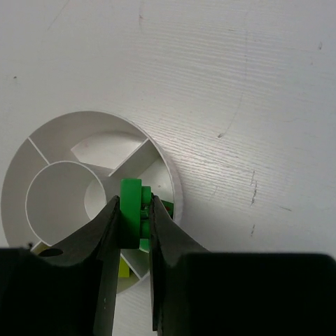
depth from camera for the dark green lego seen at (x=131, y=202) 12.8 cm
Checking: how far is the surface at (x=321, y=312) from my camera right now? 3.1 cm
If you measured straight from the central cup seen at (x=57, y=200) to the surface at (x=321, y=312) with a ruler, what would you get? 21.6 cm
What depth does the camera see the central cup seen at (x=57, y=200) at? 21.8 cm
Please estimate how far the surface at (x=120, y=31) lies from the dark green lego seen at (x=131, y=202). 26.2 cm
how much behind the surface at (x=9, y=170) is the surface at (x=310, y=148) 5.7 cm
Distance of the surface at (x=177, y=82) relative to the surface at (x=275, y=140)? 11.9 cm
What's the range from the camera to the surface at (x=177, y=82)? 30.3 cm
